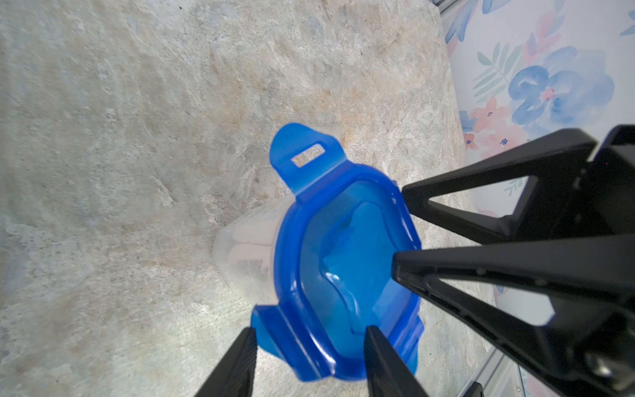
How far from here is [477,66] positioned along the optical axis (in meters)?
0.541

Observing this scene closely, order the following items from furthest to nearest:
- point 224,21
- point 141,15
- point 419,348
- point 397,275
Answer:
point 419,348, point 224,21, point 141,15, point 397,275

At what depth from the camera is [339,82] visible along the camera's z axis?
0.316 m

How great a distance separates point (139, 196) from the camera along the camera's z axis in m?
0.174

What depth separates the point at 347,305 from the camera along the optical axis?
0.106 metres

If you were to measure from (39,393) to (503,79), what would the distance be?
759 millimetres

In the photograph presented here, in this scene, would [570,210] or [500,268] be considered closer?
[500,268]

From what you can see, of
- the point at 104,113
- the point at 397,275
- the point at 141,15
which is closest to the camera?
the point at 397,275

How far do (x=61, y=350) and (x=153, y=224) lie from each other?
0.086m

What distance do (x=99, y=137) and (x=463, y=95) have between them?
2.210 ft

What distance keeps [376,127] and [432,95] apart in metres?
0.201

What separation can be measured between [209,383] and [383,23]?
0.483 meters

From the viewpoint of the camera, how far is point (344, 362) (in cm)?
8.6

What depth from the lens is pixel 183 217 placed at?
0.621 feet

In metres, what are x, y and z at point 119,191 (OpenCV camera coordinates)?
(-0.145, -0.005, 0.167)

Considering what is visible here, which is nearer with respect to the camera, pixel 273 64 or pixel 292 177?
pixel 292 177

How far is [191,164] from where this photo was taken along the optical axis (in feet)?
0.650

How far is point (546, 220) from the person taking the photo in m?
0.119

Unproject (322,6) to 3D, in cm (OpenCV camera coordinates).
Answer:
(0.6, -23.8, 31.5)

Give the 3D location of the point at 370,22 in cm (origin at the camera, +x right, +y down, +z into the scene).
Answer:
(8.2, -25.9, 37.4)

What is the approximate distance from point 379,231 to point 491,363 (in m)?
0.550

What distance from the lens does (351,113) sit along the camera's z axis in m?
0.321

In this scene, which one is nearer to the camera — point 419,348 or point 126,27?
point 126,27
